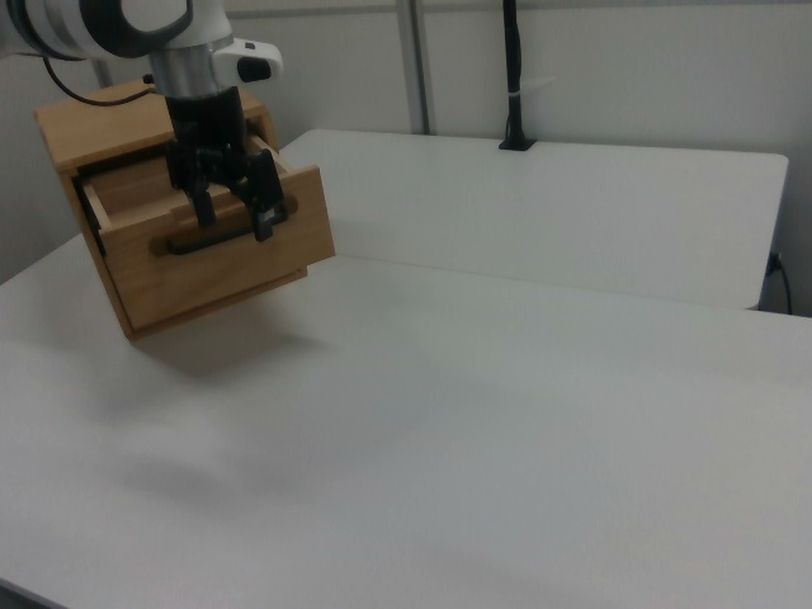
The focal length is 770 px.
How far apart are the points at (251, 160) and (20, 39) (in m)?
0.232
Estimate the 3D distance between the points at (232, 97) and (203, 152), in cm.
7.6
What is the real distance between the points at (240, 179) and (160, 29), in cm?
19.8
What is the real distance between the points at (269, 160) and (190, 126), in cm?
8.5
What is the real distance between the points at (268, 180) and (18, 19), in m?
0.267
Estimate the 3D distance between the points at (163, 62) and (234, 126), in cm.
9.2
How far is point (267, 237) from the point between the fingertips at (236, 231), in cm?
4.8
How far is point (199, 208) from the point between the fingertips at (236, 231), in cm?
5.1
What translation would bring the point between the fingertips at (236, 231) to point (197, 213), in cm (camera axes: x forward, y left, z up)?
0.7, 4.7, 2.1
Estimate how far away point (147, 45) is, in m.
0.679
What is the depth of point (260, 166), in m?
0.803
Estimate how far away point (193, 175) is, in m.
0.855
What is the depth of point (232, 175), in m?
0.827
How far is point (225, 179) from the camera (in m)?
0.827
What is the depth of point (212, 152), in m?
0.826
